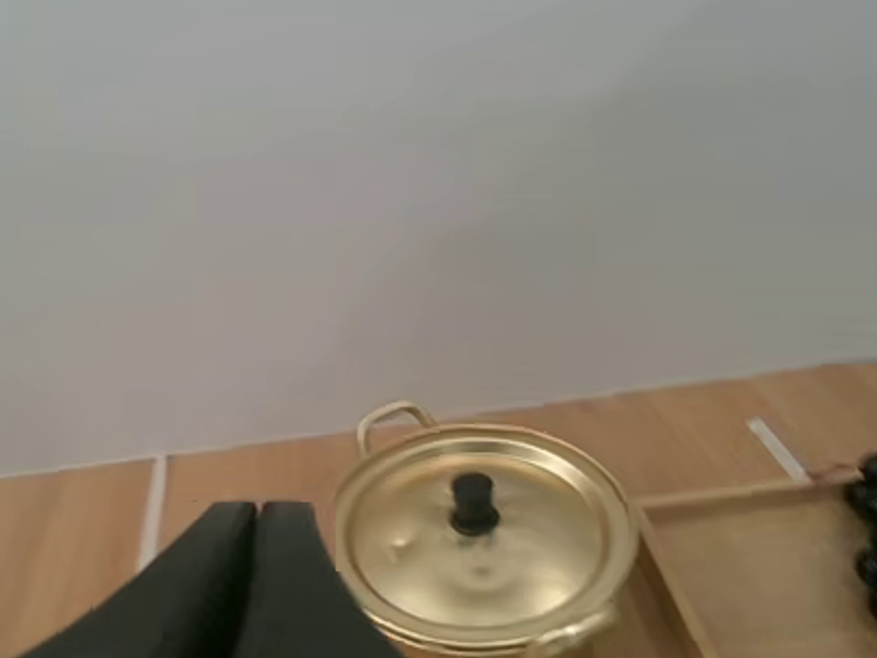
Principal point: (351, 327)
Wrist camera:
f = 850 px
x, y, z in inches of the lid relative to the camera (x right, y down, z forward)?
(2.9, 4.4, 17.5)
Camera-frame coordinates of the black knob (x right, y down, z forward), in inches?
(2.5, 3.4, 17.4)
